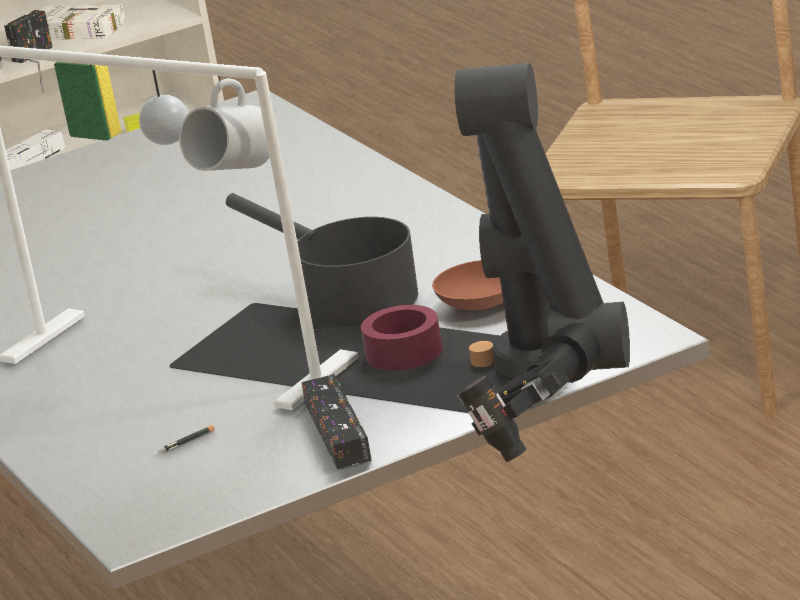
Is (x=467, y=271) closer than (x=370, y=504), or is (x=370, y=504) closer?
(x=467, y=271)

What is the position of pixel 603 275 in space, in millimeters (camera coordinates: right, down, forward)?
(417, -50, 5798)

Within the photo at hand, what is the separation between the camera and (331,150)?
464.7cm

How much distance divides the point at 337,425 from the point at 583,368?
33.2cm

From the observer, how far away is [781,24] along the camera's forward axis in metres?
5.20

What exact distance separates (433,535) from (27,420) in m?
1.20

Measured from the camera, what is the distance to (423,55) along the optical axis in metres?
7.18

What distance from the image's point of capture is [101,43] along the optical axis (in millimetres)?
5462

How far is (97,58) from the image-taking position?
3.81 m

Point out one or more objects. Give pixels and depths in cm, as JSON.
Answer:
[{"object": "pot", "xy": [348, 264], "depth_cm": 414.3}, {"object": "cylinder", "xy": [481, 354], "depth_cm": 381.7}]

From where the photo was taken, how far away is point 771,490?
4.89m

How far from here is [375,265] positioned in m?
3.97

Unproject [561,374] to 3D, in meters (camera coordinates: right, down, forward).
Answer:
(0.200, 0.092, 3.496)

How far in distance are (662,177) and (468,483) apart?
25.52 inches

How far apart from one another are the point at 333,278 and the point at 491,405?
62.0 cm

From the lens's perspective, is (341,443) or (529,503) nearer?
(341,443)

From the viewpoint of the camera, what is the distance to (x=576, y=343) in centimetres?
356.4

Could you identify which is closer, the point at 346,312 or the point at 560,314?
the point at 560,314
